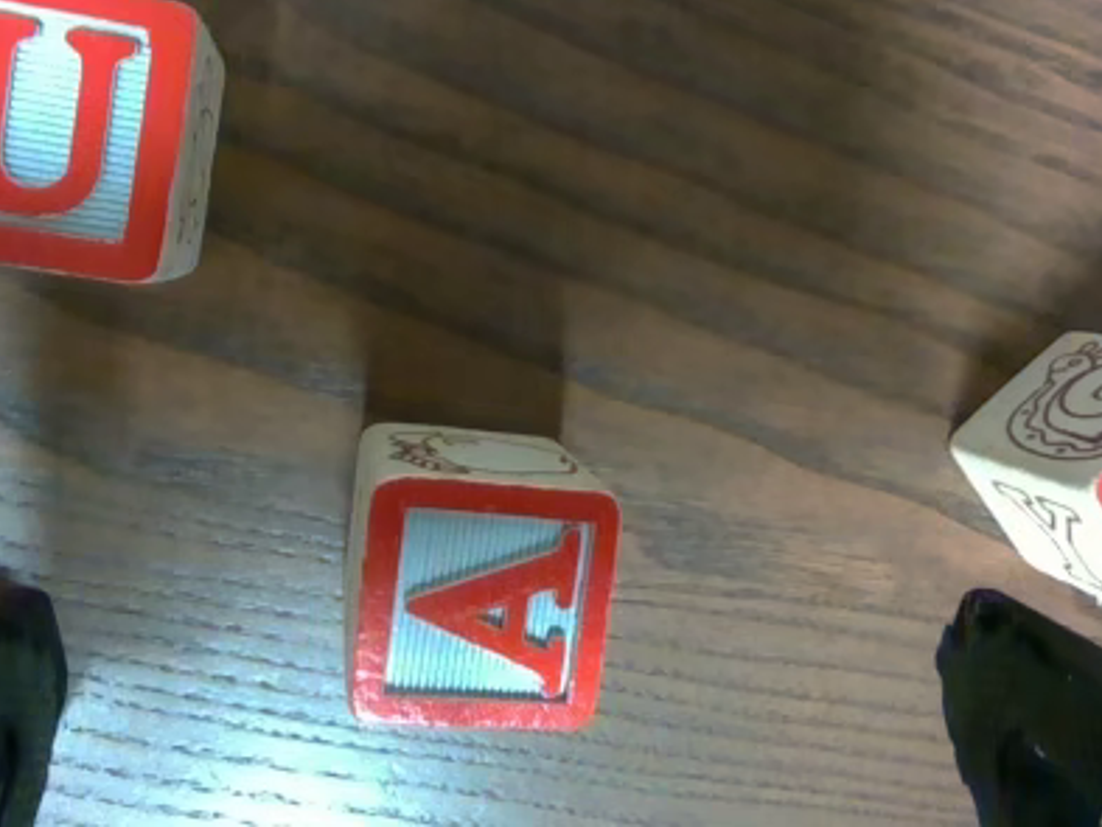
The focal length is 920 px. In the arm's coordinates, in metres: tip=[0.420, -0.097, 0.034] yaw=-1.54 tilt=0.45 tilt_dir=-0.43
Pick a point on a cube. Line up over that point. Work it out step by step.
Cube: pixel (483, 517)
Where the gripper would land: (467, 610)
Gap right in the picture: about 0.001 m
Gap up in the picture: about 0.011 m
Picture right, in the arm's axes = (cos(yaw), sin(yaw)) = (cos(-1.54), sin(-1.54)) = (0.031, -1.000)
Picture up, in the arm's axes = (-sin(yaw), cos(yaw)) = (1.000, 0.031)
Move = gap right * picture right + gap up * picture up = 0.001 * (0.031, -1.000) + 0.011 * (1.000, 0.031) = (0.011, -0.001) m
Target = tip + move = (0.420, -0.097) + (0.011, -0.001) = (0.431, -0.098) m
Length of the move = sqrt(0.011^2 + (-0.001)^2) = 0.011 m
Lined up to begin with (within 0.02 m)? 0.011 < 0.02, so yes
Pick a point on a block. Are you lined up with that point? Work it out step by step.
Block: pixel (49, 74)
Where the gripper would land: (467, 610)
Gap right in the picture: about -0.044 m
Gap up in the picture: about 0.059 m
Picture right, in the arm's axes = (cos(yaw), sin(yaw)) = (cos(-1.54), sin(-1.54)) = (0.031, -1.000)
Picture up, in the arm's axes = (-sin(yaw), cos(yaw)) = (1.000, 0.031)
Move = gap right * picture right + gap up * picture up = -0.044 * (0.031, -1.000) + 0.059 * (1.000, 0.031) = (0.058, 0.046) m
Target = tip + move = (0.420, -0.097) + (0.058, 0.046) = (0.478, -0.051) m
Length of the move = sqrt(0.058^2 + 0.046^2) = 0.074 m
Lined up (within 0.02 m)? 0.074 >= 0.02, so no
